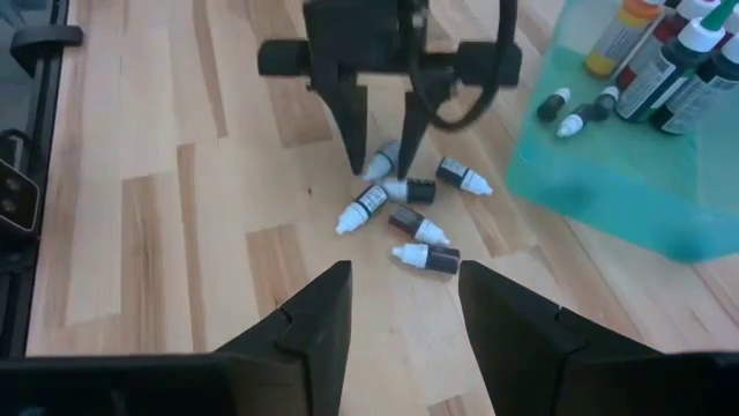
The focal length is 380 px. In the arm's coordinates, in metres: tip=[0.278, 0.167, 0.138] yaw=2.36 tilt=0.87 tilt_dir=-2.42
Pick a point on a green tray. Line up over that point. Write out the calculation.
Green tray: pixel (647, 198)
Spot straight below the gripper: (366, 355)
Error right in the picture ≈ 0.192 m
Error up in the picture ≈ 0.096 m
Picture right, in the arm's axes = (cos(yaw), sin(yaw)) = (cos(2.36), sin(2.36)) = (-0.710, 0.704)
Picture up, in the arm's axes = (-sin(yaw), cos(yaw)) = (-0.704, -0.710)
Move = error right × picture right + error up × picture up = 0.192 × (-0.710, 0.704) + 0.096 × (-0.704, -0.710) = (-0.204, 0.067) m
Target = tip + move = (0.278, 0.167) + (-0.204, 0.067) = (0.074, 0.234) m
Length of the move = √((-0.204)² + 0.067²) = 0.215 m
Lined up before the move (within 0.02 m)? 0.215 ≥ 0.02, so no
